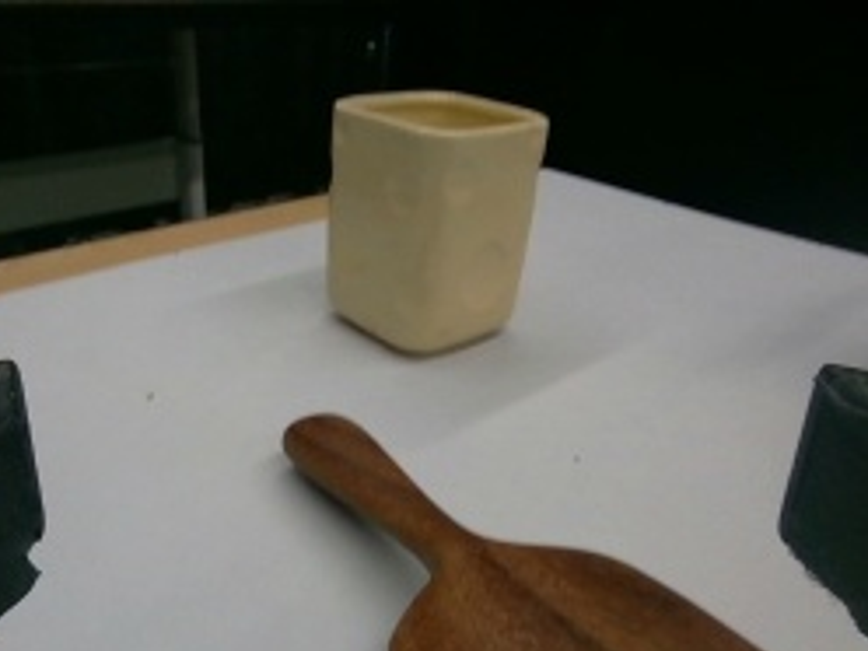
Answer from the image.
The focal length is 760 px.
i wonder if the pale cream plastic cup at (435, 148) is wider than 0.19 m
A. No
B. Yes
A.
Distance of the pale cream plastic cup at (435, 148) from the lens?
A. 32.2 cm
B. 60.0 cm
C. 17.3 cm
A.
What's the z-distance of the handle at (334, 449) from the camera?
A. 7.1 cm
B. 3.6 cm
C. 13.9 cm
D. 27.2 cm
D.
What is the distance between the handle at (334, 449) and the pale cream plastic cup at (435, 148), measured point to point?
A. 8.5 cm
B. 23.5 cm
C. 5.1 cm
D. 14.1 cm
D.
